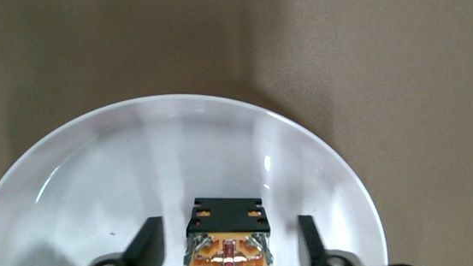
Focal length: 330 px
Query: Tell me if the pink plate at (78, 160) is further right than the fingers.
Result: no
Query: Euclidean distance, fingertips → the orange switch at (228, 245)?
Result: 3.1 centimetres
